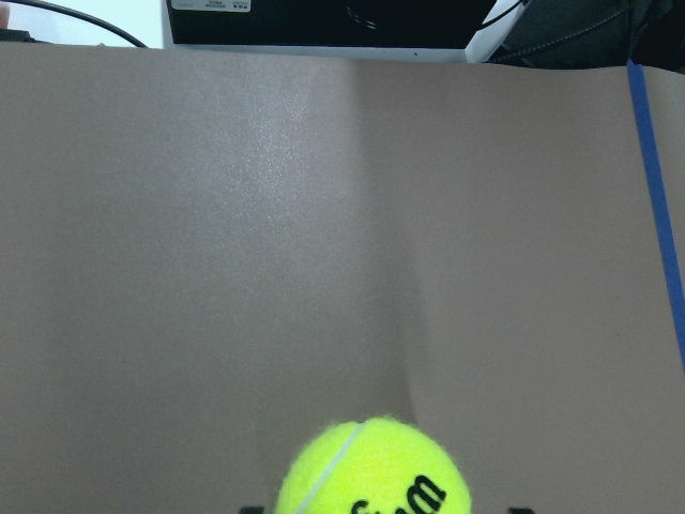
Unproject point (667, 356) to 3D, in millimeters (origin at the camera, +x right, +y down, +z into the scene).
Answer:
(169, 53, 257)

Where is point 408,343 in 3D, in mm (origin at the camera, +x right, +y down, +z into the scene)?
(30, 41, 230)

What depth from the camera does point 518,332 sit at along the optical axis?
0.242m

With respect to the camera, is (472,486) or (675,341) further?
(675,341)

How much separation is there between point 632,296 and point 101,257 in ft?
0.862

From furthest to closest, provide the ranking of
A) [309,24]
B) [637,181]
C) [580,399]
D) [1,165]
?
1. [309,24]
2. [637,181]
3. [580,399]
4. [1,165]

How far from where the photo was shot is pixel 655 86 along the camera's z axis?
0.302m

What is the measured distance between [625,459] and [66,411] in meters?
0.252

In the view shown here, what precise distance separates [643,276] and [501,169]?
9.6 centimetres

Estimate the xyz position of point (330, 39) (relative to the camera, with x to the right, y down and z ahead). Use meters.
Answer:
(-0.009, -0.147, 0.336)

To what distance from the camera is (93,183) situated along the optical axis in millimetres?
219

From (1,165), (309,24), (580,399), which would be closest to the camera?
(1,165)

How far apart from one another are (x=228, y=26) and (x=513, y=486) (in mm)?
306

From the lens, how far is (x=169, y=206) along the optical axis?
0.734 ft

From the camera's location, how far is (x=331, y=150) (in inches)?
9.72

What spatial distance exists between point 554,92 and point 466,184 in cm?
8.6

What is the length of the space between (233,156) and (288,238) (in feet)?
0.156

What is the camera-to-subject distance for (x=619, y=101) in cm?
29.3

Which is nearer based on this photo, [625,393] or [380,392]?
[380,392]

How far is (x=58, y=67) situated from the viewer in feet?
0.753

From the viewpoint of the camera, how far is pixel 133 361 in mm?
205

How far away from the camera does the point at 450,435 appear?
222 mm

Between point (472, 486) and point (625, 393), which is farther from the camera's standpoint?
point (625, 393)
